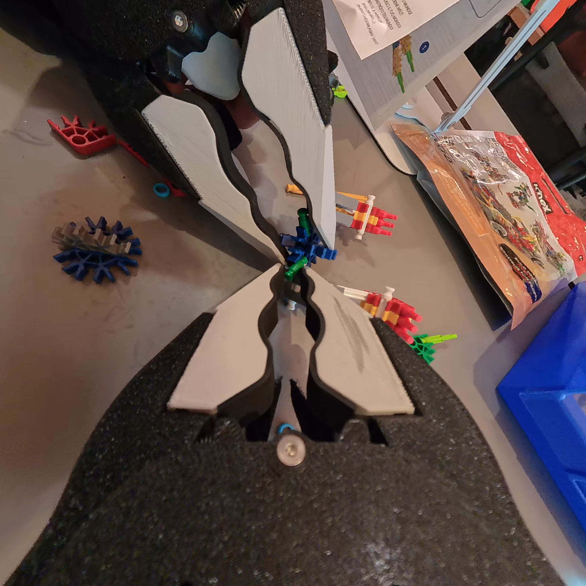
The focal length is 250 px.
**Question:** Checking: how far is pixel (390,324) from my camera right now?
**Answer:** 14.3 cm

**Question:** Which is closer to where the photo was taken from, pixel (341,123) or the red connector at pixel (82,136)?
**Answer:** the red connector at pixel (82,136)

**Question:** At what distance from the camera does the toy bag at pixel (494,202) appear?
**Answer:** 31.6 cm

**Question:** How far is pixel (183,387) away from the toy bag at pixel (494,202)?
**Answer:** 40.7 cm

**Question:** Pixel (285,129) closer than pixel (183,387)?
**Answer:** no

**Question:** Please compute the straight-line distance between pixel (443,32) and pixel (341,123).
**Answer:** 10.0 cm

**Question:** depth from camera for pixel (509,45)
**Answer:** 21.5 cm

